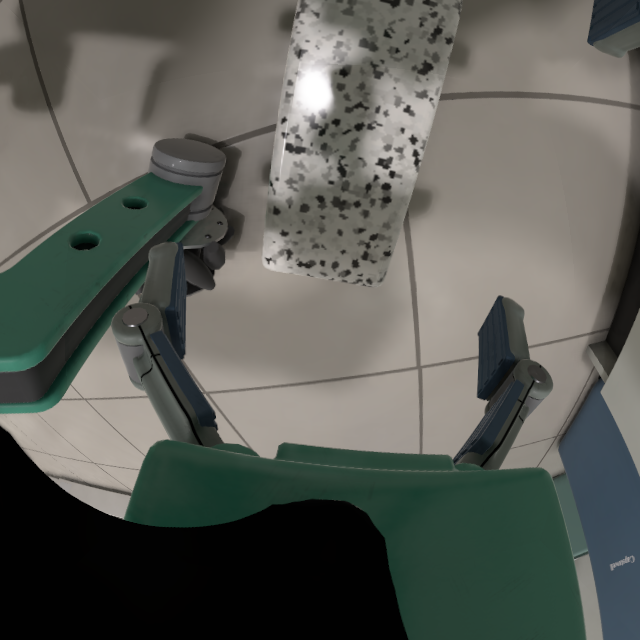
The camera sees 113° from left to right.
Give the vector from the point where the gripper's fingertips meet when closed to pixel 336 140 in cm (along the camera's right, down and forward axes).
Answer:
(-0.1, -8.4, 3.0)

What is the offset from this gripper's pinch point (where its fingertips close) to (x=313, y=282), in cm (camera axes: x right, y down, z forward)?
(-1.7, -2.9, 22.6)

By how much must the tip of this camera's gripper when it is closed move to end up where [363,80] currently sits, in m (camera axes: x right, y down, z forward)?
(0.013, -0.110, 0.008)

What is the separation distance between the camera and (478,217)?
0.952 feet

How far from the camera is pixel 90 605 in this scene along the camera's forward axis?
0.01m

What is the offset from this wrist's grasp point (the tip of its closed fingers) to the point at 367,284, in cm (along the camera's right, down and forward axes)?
(2.2, -1.2, 8.9)

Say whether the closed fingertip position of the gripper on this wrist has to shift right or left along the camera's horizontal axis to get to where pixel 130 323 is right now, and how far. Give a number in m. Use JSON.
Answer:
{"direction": "left", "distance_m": 0.060}

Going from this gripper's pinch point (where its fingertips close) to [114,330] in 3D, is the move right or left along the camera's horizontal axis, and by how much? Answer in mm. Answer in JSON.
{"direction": "left", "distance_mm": 64}

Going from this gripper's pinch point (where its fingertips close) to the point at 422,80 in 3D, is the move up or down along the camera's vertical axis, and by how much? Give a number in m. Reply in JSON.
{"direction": "up", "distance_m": 0.112}

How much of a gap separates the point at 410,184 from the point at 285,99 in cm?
8.4

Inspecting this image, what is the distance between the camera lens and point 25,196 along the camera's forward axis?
27.7 centimetres

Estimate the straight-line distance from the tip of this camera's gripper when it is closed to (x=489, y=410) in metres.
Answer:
0.07

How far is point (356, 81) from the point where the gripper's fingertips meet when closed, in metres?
0.11

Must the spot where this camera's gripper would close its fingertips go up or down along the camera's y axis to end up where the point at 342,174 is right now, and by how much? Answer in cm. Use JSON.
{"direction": "up", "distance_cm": 6.9}

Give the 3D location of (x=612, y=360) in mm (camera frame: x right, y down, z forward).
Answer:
(446, 62, 352)

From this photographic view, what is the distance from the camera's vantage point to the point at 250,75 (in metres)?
0.22

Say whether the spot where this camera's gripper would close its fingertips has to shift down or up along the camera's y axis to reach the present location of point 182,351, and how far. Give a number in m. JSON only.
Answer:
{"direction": "down", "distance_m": 0.022}

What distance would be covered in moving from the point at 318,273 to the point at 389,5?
16.8 cm

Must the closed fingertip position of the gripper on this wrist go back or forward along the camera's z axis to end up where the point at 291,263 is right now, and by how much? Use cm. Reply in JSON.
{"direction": "forward", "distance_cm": 8.1}

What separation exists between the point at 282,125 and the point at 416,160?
0.249 ft
